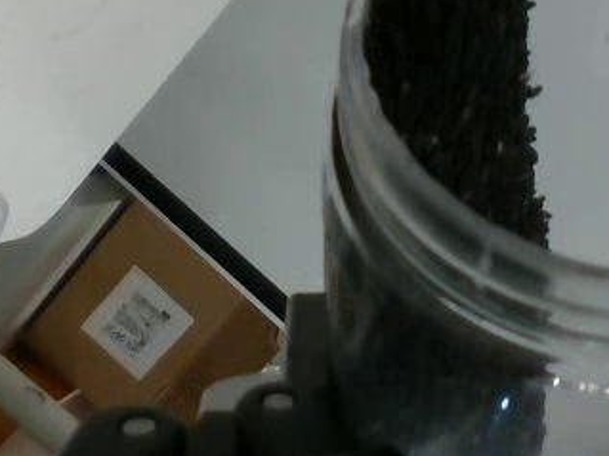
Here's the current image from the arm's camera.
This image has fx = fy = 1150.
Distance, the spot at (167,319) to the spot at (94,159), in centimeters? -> Close to 56.8 cm.
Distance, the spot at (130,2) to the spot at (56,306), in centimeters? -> Close to 78.7 cm.
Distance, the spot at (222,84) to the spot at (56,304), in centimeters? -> Close to 50.2 cm.
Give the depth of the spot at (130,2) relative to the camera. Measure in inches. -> Approximately 24.7 in.
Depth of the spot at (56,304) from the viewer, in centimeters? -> Close to 135.8 cm.
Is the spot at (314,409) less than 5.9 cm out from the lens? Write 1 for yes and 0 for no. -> 0
